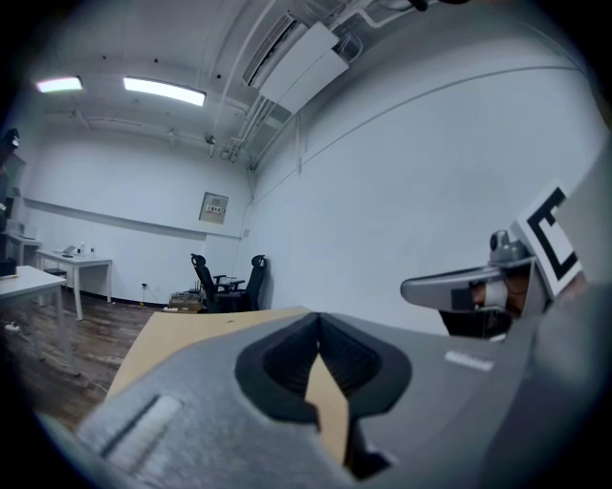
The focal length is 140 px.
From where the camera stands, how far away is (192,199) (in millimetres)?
2028

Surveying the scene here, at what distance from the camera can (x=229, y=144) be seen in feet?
6.698

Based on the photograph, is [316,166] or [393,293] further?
[316,166]

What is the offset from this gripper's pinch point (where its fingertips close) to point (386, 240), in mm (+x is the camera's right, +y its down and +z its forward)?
(368, -68, 562)

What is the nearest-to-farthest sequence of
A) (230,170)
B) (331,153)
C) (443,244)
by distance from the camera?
(443,244) < (331,153) < (230,170)

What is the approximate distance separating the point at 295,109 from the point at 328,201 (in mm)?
1250

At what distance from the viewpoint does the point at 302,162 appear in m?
1.396

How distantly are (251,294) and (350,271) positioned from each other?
120.0cm

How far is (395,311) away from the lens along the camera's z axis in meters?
0.578

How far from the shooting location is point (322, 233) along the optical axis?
1.039 metres

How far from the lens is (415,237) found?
565 millimetres

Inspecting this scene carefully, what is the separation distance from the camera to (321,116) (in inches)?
50.64

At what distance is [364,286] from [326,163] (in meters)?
0.978

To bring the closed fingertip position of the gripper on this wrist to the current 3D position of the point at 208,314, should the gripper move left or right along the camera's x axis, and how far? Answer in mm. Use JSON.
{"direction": "left", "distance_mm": 610}

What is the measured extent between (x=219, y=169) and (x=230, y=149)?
0.452 m

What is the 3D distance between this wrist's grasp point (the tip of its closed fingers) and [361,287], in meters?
0.708

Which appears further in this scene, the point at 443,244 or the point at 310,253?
the point at 310,253

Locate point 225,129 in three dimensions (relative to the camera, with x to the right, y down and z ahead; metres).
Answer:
(-1.442, -1.914, 1.838)

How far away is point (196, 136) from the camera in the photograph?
1658 mm

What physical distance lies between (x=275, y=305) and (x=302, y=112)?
2.411 m

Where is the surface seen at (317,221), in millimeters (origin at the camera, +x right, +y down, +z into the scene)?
(52, -169, 1094)

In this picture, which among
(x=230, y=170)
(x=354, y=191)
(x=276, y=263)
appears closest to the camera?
(x=354, y=191)

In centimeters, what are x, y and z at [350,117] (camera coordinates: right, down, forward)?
(32.3, -103.3, 94.7)

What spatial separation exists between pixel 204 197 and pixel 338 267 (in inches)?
102.68

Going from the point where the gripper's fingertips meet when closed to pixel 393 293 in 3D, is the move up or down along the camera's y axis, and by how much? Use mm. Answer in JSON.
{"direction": "down", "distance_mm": 185}

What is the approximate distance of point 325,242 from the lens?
100.4 cm

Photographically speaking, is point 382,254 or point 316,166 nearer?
point 382,254
